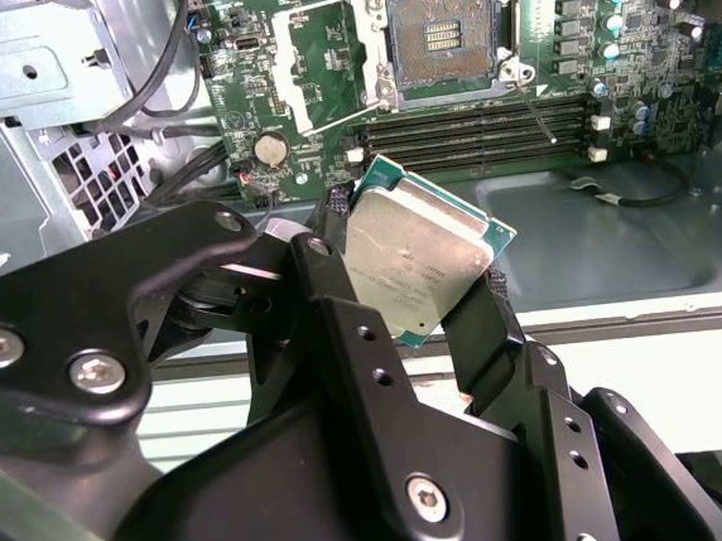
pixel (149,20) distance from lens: 296 mm
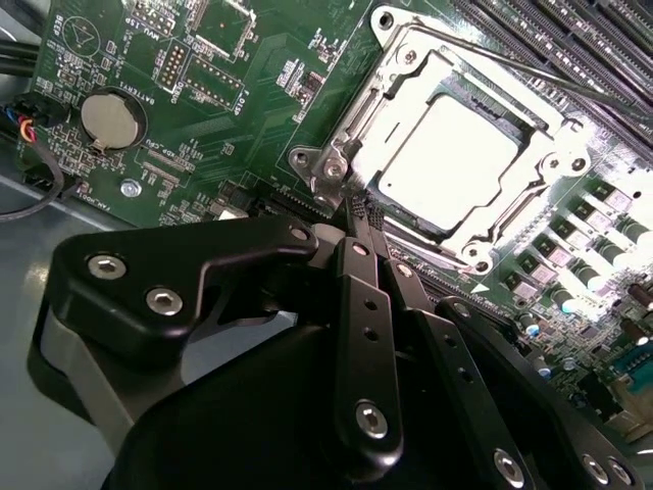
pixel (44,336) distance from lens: 76 mm
